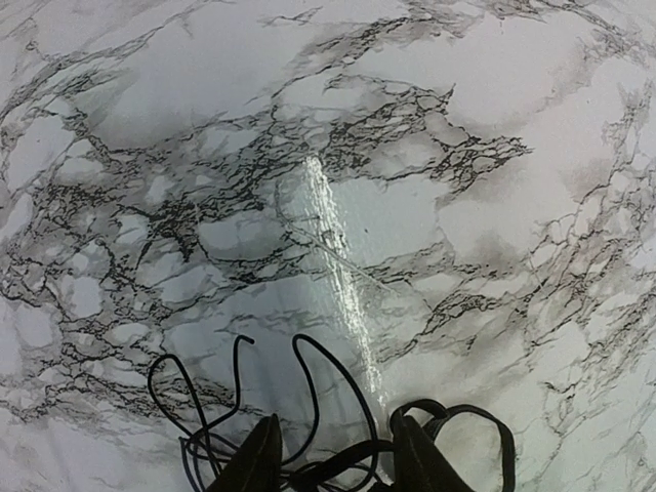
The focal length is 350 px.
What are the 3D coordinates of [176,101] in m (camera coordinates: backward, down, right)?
(-0.157, -0.079, -0.082)

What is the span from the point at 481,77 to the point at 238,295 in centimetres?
17.9

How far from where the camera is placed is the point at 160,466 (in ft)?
0.465

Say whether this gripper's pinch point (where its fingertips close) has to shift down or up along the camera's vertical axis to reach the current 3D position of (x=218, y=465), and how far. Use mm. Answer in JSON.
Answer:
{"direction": "down", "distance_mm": 53}

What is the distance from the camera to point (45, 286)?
0.470 ft

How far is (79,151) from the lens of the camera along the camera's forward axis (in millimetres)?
150

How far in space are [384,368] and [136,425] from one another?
5.12 inches

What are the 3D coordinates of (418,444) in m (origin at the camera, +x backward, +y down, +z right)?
(-0.073, 0.046, 0.020)

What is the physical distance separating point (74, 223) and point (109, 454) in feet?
0.414

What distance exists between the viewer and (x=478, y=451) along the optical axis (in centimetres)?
15.6

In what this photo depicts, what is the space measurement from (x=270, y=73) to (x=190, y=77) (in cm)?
4.4

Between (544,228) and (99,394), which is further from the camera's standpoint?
(544,228)

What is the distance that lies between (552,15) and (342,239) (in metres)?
0.242

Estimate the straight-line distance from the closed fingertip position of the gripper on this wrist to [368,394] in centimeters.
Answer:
6.4

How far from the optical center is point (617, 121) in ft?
0.599

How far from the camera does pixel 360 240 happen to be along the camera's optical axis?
0.522ft

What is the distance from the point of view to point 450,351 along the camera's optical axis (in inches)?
6.25

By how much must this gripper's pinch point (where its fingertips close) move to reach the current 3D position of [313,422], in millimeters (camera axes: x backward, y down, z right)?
(-58, 27, -11)

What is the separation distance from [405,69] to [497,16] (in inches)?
3.71

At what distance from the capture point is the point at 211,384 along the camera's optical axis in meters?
0.148

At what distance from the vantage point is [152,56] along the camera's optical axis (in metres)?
0.158

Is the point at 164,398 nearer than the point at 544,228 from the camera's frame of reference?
Yes

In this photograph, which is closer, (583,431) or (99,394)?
(99,394)

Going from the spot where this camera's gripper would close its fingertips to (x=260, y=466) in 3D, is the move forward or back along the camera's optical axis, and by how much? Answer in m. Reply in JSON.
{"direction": "back", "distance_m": 0.025}

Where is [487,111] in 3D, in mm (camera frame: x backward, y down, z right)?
(-171, -80, 86)
